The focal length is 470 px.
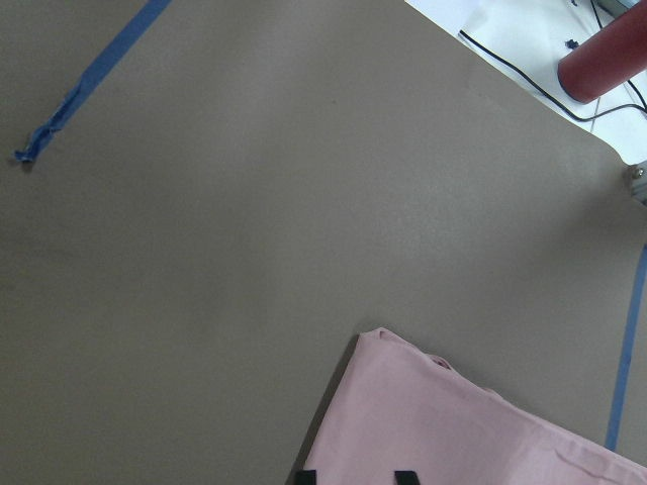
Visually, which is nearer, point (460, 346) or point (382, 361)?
point (382, 361)

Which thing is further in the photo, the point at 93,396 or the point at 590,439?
the point at 590,439

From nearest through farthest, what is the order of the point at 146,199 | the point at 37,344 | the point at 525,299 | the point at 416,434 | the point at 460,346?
1. the point at 37,344
2. the point at 146,199
3. the point at 416,434
4. the point at 460,346
5. the point at 525,299

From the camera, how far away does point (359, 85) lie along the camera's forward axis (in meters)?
0.320

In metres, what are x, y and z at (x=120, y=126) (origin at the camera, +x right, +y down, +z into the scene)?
(-0.110, -0.064, 0.255)

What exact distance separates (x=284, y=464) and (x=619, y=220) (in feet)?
1.059

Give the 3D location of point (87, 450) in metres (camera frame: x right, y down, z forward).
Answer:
(-0.107, 0.093, 0.212)

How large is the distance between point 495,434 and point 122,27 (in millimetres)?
329

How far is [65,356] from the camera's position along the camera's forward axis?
218 millimetres

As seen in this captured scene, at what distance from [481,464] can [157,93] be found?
28.9cm

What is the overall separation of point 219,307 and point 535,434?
0.215 meters

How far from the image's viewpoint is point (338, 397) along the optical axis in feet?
0.852

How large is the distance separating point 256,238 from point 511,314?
0.589 feet

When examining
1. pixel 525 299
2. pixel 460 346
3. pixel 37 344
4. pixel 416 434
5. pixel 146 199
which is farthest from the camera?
pixel 525 299

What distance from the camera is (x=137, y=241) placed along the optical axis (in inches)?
9.56

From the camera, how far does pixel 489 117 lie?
35.7 centimetres

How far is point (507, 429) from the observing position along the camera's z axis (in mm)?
293

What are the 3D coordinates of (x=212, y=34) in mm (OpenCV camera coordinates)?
(-69, -130, 290)

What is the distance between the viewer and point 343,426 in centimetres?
25.6

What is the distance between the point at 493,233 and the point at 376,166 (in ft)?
0.320

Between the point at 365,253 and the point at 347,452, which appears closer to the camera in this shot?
the point at 347,452

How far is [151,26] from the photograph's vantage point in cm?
27.6

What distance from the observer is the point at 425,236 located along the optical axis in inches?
12.15
